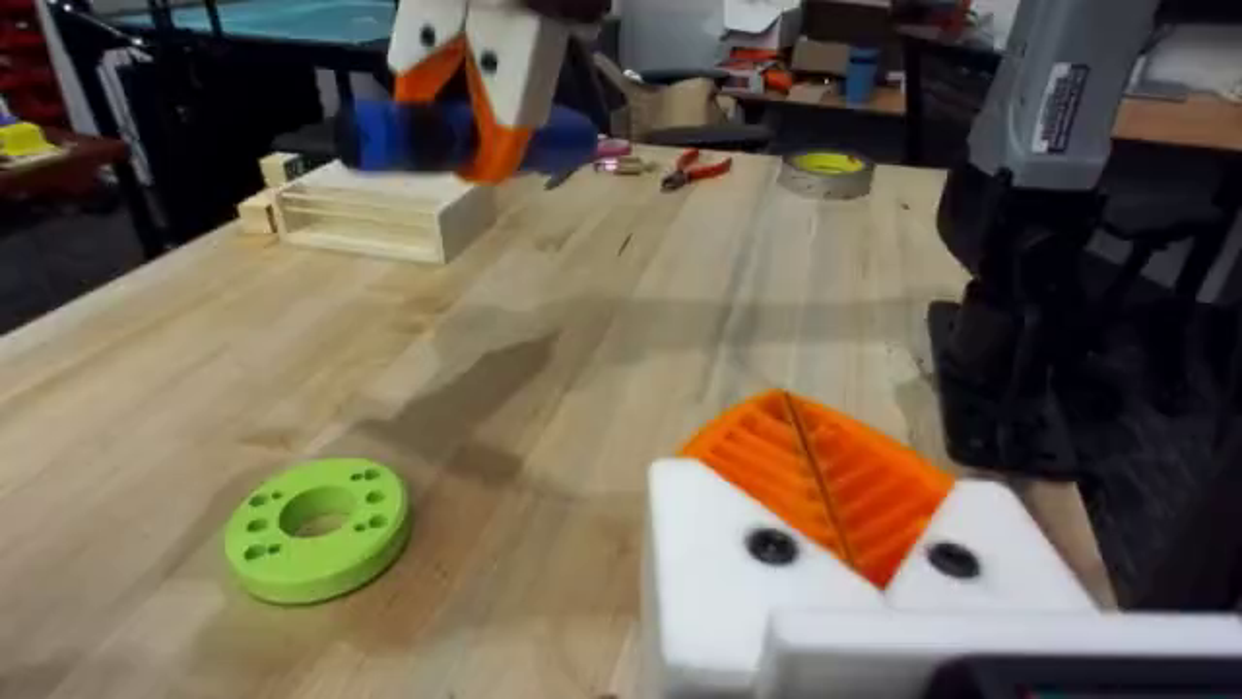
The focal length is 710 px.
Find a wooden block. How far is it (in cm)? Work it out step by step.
Pixel: (398, 216)
Opposite edges: (275, 199), (491, 225)
Size in pixels = √((491 − 275)² + (225 − 199)²) = 218 px
True size ≈ 21.0 cm
Distance from the camera = focal length × true size ÷ size in pixels = 710 × 21.0 ÷ 218 = 68.4 cm
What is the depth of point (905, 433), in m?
0.45
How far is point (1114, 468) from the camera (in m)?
1.50
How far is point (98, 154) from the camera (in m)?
1.36
